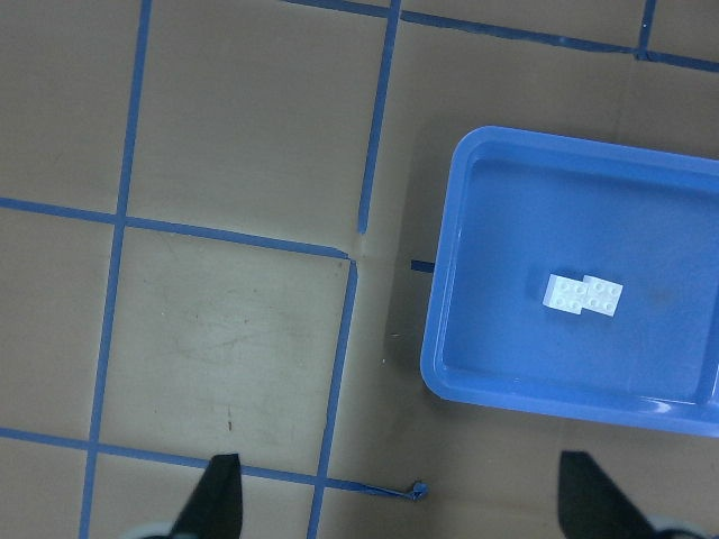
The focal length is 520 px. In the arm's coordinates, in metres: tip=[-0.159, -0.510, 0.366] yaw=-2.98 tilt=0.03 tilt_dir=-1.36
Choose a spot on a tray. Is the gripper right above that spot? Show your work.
Tray: pixel (540, 204)
Where the gripper would land: (375, 300)
Error right in the picture ≈ 0.166 m
Error up in the picture ≈ 0.096 m
Picture right, in the arm's axes = (cos(yaw), sin(yaw)) = (cos(-2.98), sin(-2.98)) = (-0.987, -0.161)
Picture up, in the arm's axes = (-sin(yaw), cos(yaw)) = (0.161, -0.987)
Move = error right × picture right + error up × picture up = 0.166 × (-0.987, -0.161) + 0.096 × (0.161, -0.987) = (-0.148, -0.121) m
New position = tip + move = (-0.159, -0.510) + (-0.148, -0.121) = (-0.307, -0.631) m
Length of the move = √((-0.148)² + (-0.121)²) = 0.191 m
Lined up (within 0.02 m)? 0.191 ≥ 0.02, so no
